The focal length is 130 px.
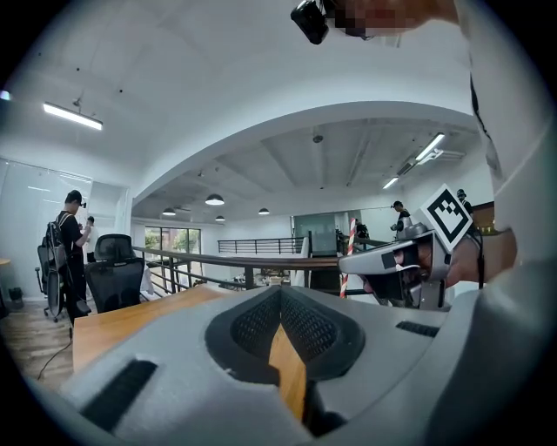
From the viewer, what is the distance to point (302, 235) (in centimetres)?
706.1

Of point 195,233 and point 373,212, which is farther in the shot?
point 195,233

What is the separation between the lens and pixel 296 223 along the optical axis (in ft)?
23.39

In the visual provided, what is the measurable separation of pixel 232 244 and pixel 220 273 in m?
2.36

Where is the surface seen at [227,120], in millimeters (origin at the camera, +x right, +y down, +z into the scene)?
(-548, -1097, 1151)

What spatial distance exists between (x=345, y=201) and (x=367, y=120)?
4.36 m

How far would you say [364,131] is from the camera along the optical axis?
234.5cm

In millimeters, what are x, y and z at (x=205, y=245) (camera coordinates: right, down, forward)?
(-4287, 1343, 7107)

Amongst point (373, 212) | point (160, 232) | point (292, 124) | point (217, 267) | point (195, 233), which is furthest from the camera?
point (217, 267)

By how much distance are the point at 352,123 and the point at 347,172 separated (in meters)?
2.86

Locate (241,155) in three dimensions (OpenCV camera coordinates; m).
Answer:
(-1.105, -2.001, 3.590)

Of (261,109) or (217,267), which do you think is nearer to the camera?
(261,109)

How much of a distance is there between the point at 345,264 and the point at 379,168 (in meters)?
5.91

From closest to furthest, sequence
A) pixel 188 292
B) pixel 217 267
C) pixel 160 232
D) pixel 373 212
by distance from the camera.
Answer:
pixel 188 292, pixel 160 232, pixel 373 212, pixel 217 267

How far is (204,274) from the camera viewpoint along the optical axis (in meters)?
7.18

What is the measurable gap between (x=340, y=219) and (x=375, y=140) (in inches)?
180.05

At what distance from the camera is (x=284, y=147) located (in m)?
3.42

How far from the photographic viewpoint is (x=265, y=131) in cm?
109.1

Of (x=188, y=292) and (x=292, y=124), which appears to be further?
(x=292, y=124)

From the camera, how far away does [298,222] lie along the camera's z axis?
7106 millimetres

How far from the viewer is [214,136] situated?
1.18 meters

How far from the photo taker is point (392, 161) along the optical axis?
3507mm

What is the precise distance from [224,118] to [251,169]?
3366mm
